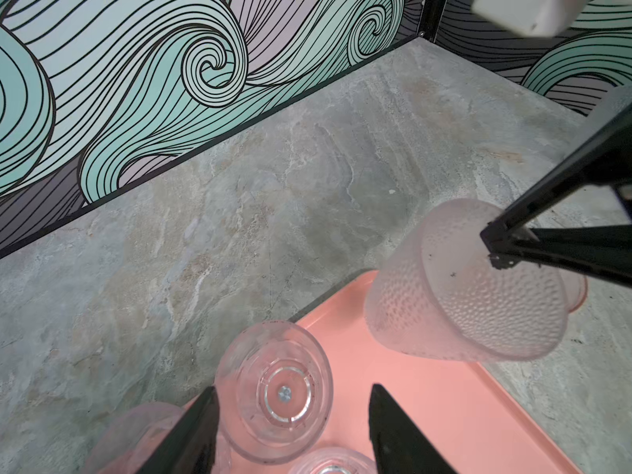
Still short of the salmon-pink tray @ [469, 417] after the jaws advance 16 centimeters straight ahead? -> No
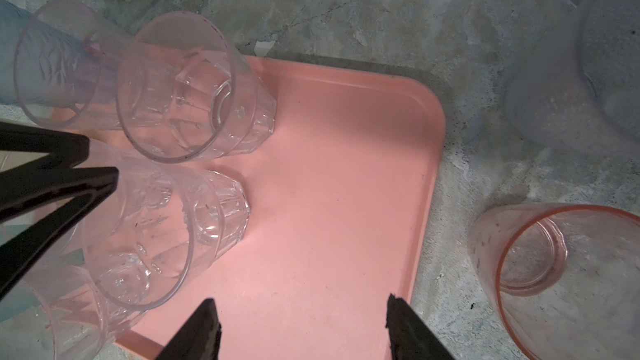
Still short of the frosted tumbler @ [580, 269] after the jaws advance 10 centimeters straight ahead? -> No
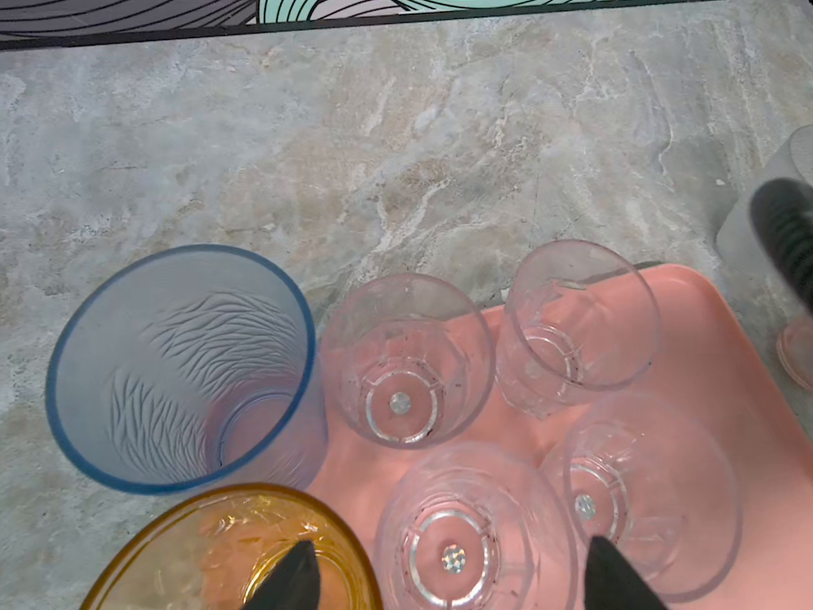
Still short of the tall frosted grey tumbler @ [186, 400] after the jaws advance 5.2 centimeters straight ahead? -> Yes
